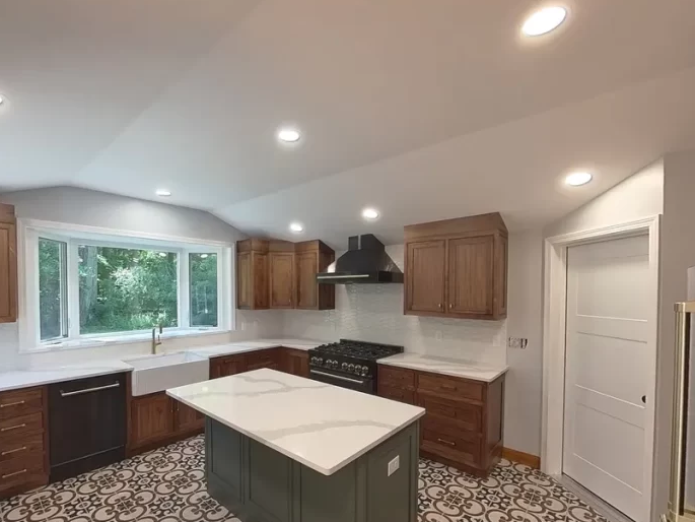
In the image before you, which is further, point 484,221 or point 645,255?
point 484,221

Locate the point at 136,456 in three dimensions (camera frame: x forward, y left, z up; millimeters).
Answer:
(3281, 2055, -1902)

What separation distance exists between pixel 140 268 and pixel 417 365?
10.9 ft

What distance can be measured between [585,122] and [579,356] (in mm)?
1991

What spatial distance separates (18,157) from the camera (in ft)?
7.34

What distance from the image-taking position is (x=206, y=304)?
4.92 m

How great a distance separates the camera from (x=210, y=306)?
4962mm

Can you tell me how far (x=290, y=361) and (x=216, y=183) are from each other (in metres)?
2.51

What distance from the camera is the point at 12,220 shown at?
2763 millimetres

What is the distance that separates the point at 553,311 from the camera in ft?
11.2

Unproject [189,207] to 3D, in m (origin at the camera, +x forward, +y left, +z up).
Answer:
(4.47, 1.94, 0.62)

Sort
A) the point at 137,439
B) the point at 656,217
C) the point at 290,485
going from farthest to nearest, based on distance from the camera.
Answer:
the point at 137,439
the point at 656,217
the point at 290,485

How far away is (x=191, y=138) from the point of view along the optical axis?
2.48 metres

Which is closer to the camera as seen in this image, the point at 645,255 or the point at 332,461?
the point at 332,461

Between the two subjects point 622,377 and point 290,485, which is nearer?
point 290,485

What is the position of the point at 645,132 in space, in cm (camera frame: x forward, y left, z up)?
(231, -158, 66)

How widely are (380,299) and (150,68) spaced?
11.7 feet

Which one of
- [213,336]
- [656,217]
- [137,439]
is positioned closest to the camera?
[656,217]

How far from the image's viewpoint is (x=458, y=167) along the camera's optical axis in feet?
9.47

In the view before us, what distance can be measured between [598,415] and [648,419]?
673mm

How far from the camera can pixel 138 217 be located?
3.98 meters

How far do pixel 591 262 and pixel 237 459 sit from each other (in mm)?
3121

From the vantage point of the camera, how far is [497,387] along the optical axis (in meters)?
3.55
